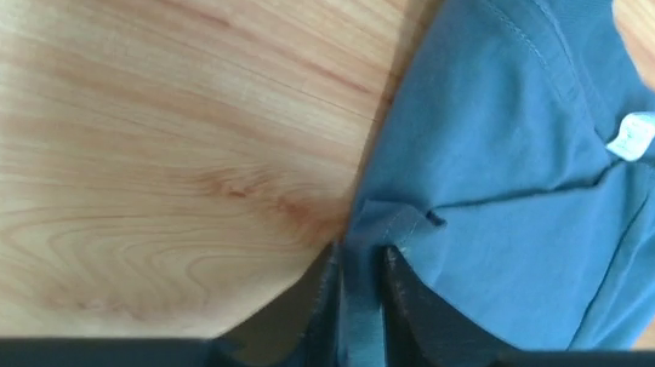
If you stood in front of the camera facing into its lens, which hand would be on the side of the blue-grey cloth at [556, 240]: left or right?
Answer: left
If the camera were level and pointing due south, would the blue-grey cloth at [556, 240] be toward the east or west?
Answer: west
